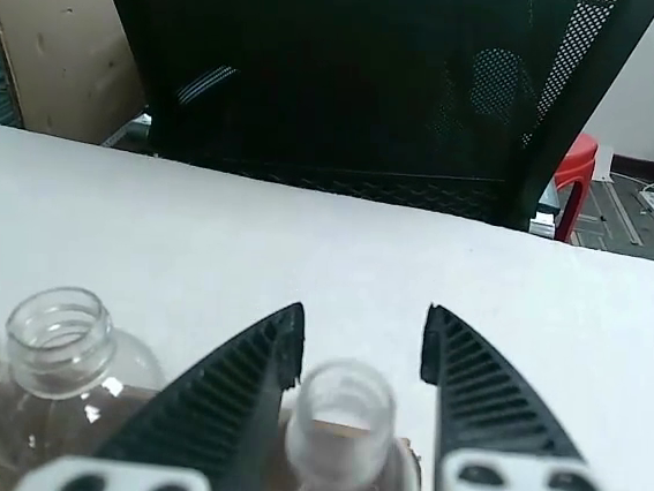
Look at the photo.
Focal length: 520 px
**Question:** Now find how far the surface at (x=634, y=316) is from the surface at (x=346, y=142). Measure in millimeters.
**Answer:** about 325 mm

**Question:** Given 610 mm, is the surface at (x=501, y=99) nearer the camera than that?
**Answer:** yes

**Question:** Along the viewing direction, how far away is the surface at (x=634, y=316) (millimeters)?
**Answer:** about 309 mm

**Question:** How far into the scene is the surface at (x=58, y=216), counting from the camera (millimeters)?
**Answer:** about 329 mm

